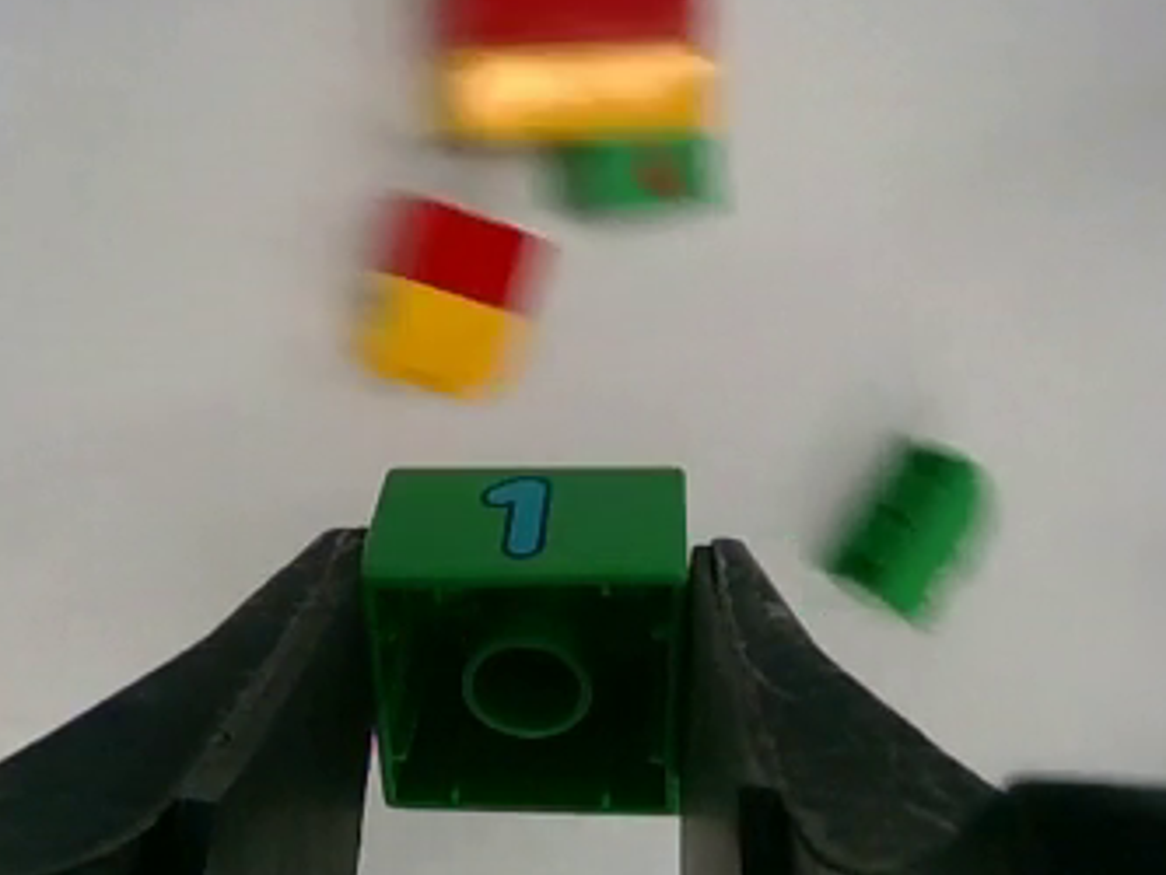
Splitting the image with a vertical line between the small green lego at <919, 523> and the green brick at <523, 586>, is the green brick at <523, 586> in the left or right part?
left
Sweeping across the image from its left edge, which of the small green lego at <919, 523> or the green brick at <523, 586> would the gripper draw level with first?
the green brick
